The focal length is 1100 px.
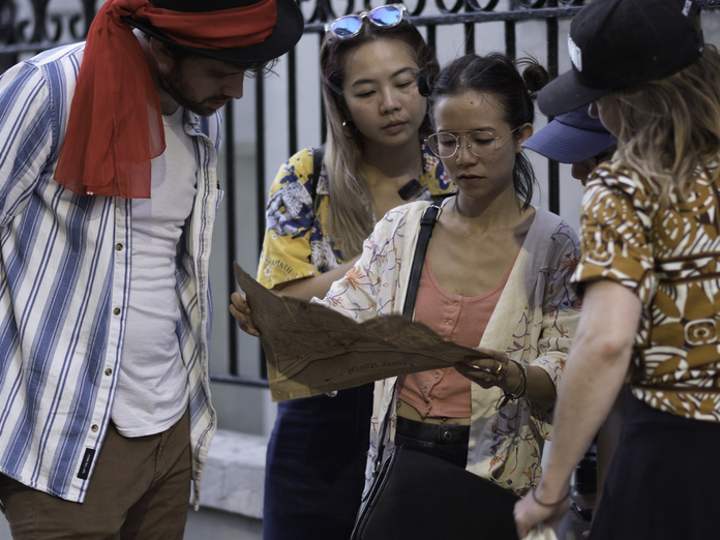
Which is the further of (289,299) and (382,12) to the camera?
(382,12)

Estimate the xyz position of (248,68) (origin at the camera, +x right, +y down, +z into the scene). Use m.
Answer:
(-0.27, -0.49, 2.68)

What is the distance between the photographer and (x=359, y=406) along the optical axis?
10.2ft

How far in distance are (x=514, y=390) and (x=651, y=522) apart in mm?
473

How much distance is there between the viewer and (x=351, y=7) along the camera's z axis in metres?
3.52

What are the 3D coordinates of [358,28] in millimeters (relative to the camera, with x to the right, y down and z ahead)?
(-4, -666, 3036)

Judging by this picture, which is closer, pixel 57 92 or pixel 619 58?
pixel 619 58

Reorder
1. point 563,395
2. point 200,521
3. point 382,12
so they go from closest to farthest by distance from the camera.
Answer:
point 563,395
point 382,12
point 200,521

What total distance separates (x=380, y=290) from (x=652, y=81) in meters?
0.91

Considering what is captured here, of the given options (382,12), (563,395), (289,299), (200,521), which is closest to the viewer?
(563,395)

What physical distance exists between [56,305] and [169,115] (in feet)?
1.83

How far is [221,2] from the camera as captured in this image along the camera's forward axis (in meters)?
2.59

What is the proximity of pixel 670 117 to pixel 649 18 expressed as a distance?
0.19 metres

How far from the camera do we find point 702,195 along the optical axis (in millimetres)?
1988

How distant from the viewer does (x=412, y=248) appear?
269cm

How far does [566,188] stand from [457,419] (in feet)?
7.88

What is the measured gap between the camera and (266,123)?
564 cm

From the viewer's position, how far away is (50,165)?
2.58m

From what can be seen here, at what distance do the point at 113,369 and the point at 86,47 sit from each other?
0.77 m

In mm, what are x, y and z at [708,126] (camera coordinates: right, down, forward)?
(635, -261, 2019)

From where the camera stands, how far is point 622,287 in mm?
1945

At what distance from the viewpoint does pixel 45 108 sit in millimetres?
2536
